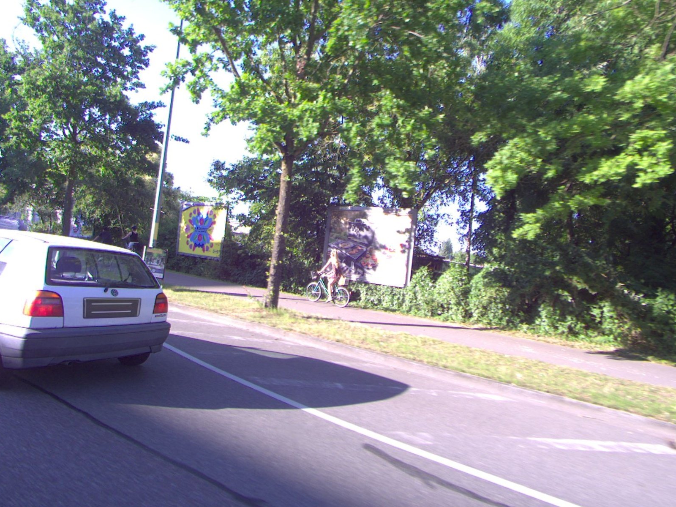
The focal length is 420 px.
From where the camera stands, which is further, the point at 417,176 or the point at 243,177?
the point at 243,177

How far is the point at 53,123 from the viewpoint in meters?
14.8

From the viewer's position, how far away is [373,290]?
16.2 metres

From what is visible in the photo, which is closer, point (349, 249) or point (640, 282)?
point (640, 282)

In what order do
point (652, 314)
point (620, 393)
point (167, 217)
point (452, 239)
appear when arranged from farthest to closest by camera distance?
point (167, 217)
point (452, 239)
point (652, 314)
point (620, 393)

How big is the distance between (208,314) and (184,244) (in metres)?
14.7

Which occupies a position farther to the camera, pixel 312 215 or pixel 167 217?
pixel 167 217

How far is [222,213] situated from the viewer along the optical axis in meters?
21.2

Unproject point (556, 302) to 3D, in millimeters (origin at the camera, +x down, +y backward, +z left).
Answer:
(1438, -12822, -6642)

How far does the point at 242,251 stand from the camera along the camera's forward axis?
19.6 m

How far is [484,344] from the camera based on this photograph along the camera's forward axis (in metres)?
9.83

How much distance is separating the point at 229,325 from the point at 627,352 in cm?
998

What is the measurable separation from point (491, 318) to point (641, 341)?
380 centimetres

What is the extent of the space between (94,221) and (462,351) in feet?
86.7

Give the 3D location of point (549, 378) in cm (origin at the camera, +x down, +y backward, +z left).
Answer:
(204, -709, -357)

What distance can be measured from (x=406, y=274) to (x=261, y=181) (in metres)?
7.18

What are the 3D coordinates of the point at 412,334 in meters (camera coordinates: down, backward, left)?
(1.87, -10.03, -1.77)

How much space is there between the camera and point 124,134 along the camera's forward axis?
14977 millimetres

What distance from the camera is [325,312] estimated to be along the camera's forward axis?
12330 mm

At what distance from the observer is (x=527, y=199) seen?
1420 cm

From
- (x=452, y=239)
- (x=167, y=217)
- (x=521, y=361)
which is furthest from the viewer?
(x=167, y=217)

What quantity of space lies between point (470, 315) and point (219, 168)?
11.9 m

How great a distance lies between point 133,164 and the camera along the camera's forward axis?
1473cm
